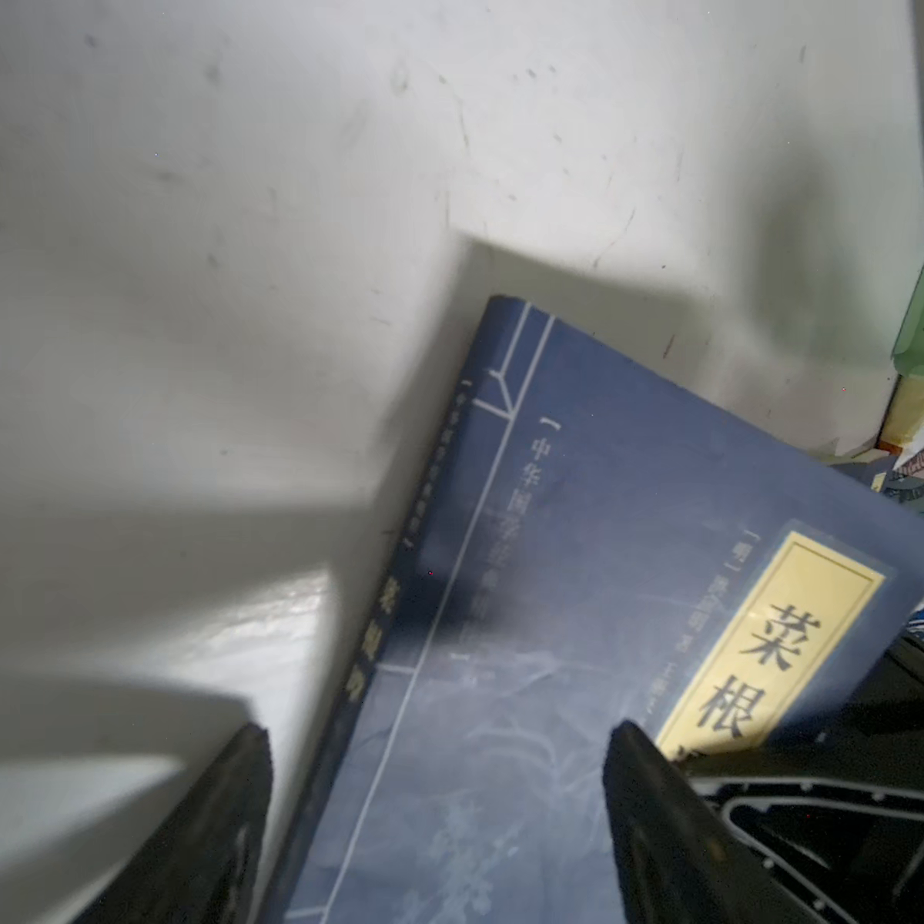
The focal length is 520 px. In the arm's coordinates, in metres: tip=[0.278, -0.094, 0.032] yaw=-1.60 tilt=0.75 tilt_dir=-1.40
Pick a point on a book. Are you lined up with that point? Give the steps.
Book: pixel (636, 566)
Spot straight below the gripper: (396, 716)
Offset right in the image ≈ 0.051 m
Offset up in the image ≈ 0.020 m
Image right, in the arm's axes = (cos(yaw), sin(yaw)) = (cos(-1.60), sin(-1.60)) = (-0.029, -1.000)
Image up, in the arm's axes = (-sin(yaw), cos(yaw)) = (1.000, -0.029)
Move = offset right * image right + offset up * image up = 0.051 * (-0.029, -1.000) + 0.020 * (1.000, -0.029) = (0.019, -0.052) m
Target = tip + move = (0.278, -0.094) + (0.019, -0.052) = (0.297, -0.146) m
Distance to move = sqrt(0.019^2 + (-0.052)^2) = 0.055 m
Lined up (within 0.02 m)? 0.055 >= 0.02, so no
